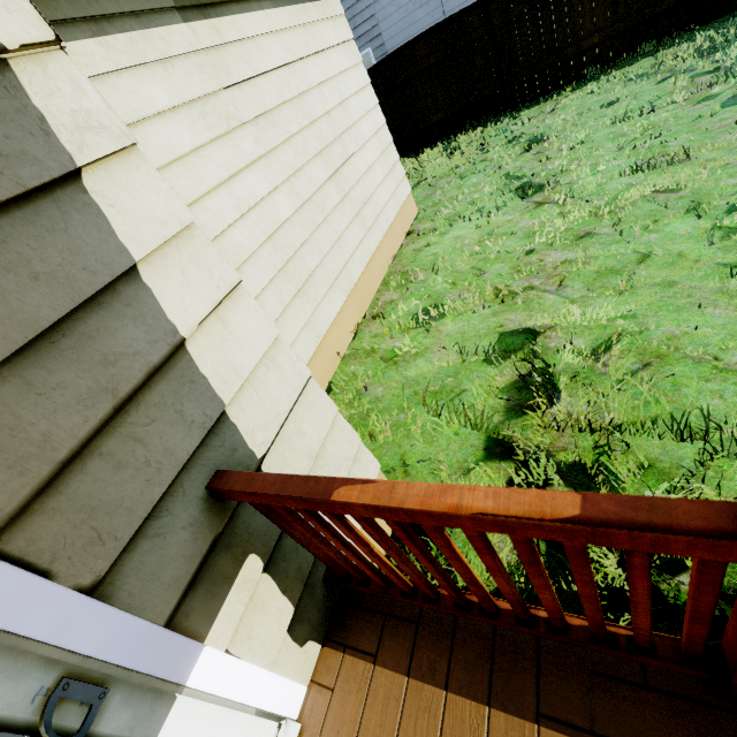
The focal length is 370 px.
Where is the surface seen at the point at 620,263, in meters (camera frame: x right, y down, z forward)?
(2.02, -0.85, 2.96)

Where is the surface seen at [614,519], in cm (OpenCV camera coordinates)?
(41, 25, 62)

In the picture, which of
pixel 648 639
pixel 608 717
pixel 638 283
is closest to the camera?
pixel 648 639

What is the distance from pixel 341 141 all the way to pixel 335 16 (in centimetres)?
163

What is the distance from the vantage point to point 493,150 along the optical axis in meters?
6.64

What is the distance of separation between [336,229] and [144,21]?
2062 millimetres

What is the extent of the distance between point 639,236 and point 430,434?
2.48 metres

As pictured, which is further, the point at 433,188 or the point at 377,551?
the point at 433,188

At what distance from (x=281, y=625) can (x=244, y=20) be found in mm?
4323

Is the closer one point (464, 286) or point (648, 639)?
point (648, 639)

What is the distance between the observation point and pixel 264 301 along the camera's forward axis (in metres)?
2.96

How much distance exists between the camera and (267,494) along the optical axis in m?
1.03

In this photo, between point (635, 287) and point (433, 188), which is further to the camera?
point (433, 188)

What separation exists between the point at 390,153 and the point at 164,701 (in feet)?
19.6

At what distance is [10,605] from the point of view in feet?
2.54

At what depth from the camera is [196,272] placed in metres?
1.24

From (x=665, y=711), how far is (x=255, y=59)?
4.55 meters

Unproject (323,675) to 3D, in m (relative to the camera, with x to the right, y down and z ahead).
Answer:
(-0.18, 1.21, 1.45)

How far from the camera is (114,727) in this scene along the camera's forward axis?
0.92 metres

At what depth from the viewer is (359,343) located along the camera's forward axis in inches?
152

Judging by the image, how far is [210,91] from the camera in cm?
271

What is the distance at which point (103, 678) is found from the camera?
35.7 inches

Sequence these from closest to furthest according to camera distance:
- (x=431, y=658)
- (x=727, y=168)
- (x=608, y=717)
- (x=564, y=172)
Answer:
(x=608, y=717), (x=431, y=658), (x=727, y=168), (x=564, y=172)
